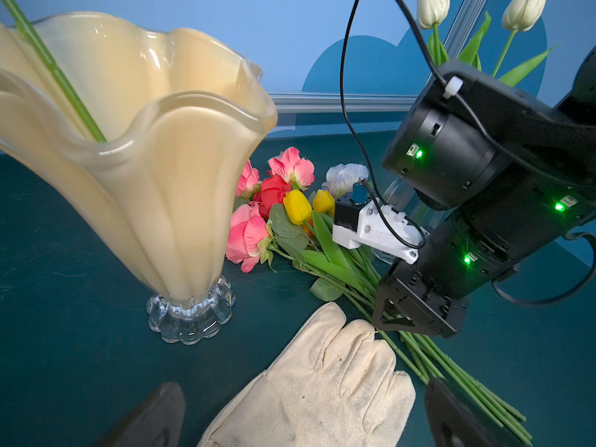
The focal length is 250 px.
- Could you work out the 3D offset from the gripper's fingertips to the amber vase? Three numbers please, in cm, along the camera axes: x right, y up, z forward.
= [-7.2, 7.5, 0.6]
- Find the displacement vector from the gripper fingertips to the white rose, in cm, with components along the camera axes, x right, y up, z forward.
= [6.3, 14.4, 31.6]
